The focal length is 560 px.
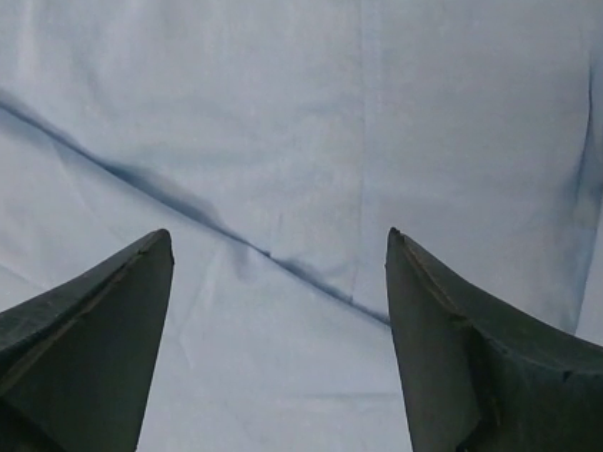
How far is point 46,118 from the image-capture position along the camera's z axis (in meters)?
0.26

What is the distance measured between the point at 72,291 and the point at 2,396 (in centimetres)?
3.7

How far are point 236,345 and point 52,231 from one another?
11.0 cm

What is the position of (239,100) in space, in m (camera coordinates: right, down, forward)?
(-0.029, -0.057, 0.254)

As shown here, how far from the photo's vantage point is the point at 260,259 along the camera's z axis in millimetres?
277

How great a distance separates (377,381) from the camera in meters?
0.28

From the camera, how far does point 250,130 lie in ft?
0.85

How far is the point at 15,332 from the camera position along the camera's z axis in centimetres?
8.3

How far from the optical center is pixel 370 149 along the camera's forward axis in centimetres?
25.5

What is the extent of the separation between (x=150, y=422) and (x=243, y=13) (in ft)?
0.72

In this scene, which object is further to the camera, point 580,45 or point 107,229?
point 107,229

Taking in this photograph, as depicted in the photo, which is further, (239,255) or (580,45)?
(239,255)

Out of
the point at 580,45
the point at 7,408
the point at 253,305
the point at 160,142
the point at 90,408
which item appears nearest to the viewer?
the point at 7,408

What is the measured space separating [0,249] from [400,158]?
207 millimetres

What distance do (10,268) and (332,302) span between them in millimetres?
167

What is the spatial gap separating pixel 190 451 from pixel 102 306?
0.795 feet

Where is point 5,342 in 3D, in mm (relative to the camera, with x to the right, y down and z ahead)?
(-41, 16, 78)

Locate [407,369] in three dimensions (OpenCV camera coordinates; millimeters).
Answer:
(22, 30, 122)

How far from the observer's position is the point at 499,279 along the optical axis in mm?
267

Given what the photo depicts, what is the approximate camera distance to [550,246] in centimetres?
26.0

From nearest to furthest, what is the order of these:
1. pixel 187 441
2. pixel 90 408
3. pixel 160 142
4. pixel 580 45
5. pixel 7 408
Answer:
pixel 7 408, pixel 90 408, pixel 580 45, pixel 160 142, pixel 187 441

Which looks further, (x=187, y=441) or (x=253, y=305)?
(x=187, y=441)

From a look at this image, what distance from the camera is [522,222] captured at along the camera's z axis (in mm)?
258
